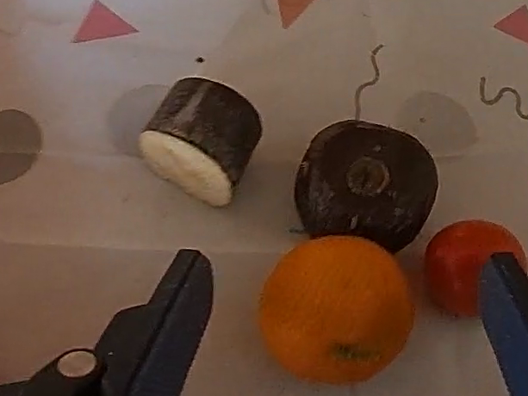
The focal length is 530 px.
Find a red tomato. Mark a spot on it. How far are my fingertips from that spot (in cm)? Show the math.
Where the fingertips would meet: pixel (343, 257), depth ~ 13.1 cm
Red tomato: pixel (456, 256), depth ~ 14.3 cm
Forward = object depth - fingertip depth = 14.3 - 13.1 = 1.2 cm
Right of the fingertips ~ 3.2 cm
Down from the fingertips ~ 0.3 cm
Total distance = sqrt(forward**2 + right**2 + down**2) = sqrt(1.2**2 + 3.2**2 + 0.3**2) = 3.4 cm
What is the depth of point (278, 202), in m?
0.164
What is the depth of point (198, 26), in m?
0.202
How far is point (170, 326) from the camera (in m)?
0.084
